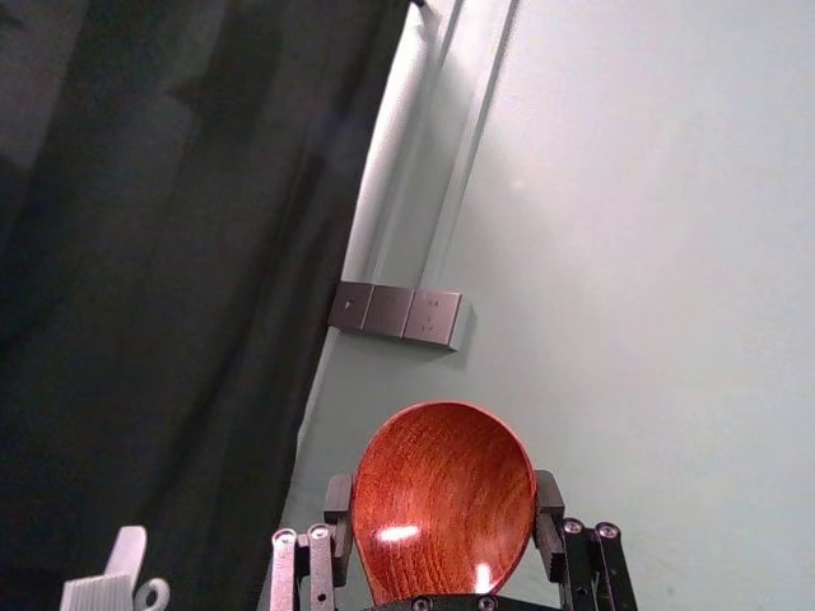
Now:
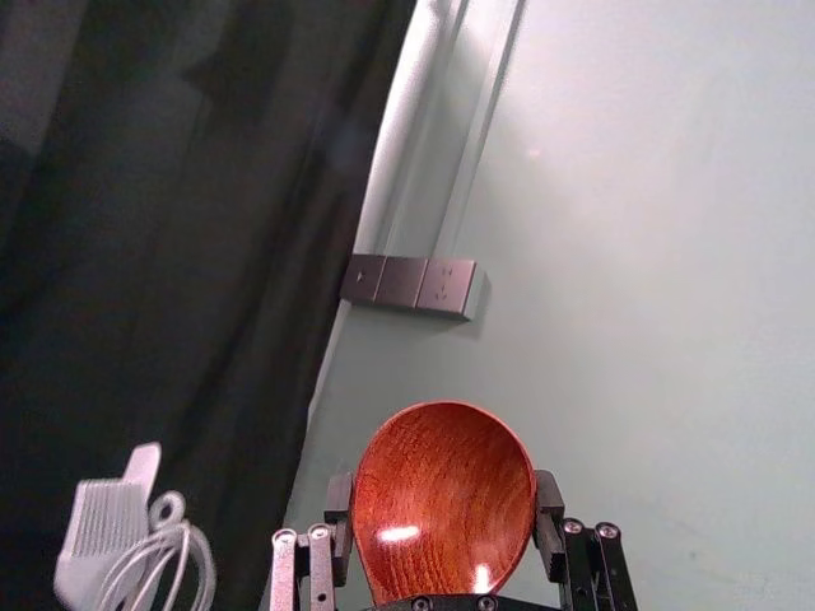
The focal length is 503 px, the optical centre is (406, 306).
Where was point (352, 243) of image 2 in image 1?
[340, 270]
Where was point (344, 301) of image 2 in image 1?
[332, 328]
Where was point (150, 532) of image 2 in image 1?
out of view
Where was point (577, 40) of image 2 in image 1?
[561, 71]
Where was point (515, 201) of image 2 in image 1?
[500, 232]
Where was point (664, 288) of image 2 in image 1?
[644, 324]
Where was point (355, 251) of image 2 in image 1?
[343, 278]
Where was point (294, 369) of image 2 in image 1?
[283, 397]
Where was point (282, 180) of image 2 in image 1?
[269, 209]
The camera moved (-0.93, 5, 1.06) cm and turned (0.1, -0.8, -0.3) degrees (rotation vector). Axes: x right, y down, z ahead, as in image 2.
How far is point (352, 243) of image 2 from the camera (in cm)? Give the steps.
In image 1: (340, 270)
Lens distortion: small
With the camera's turn undone = (340, 270) rotated by (-0.1, 0.8, 0.3) degrees = (347, 271)
Disparity in y = 271 − 243 = 28 px
Pixels from centre = 271 − 306 = -35 px
Depth = (focal length × move down − pixels from centre × move ahead) / disparity = (503 × 5 − (-35) × 1.06) / 28 = (2515 − (-37.1)) / 28 = 2552.1 / 28 = 91.1 cm
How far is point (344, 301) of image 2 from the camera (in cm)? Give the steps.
In image 1: (332, 328)
Lens distortion: small
With the camera's turn undone = (332, 328) rotated by (-0.1, 0.8, 0.3) degrees = (339, 328)
Disparity in y = 328 − 301 = 27 px
Pixels from centre = 328 − 306 = 22 px
Depth = (focal length × move down − pixels from centre × move ahead) / disparity = (503 × 5 − 22 × 1.06) / 27 = (2515 − 23.32) / 27 = 2491.68 / 27 = 92.3 cm
